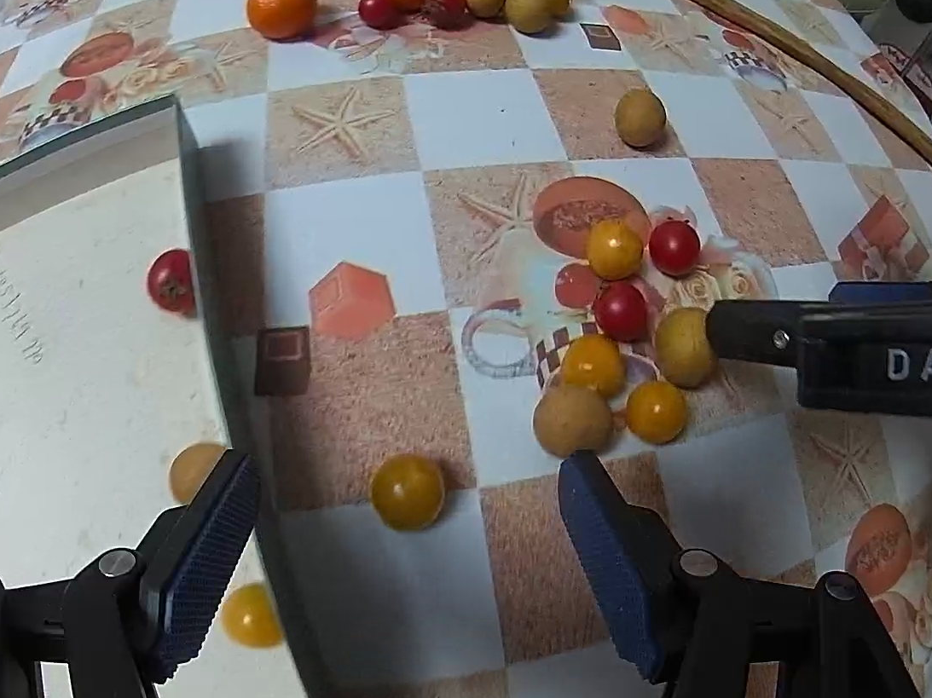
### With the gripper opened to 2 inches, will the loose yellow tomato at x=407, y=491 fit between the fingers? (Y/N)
Y

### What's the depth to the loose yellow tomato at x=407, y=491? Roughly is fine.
6 inches.

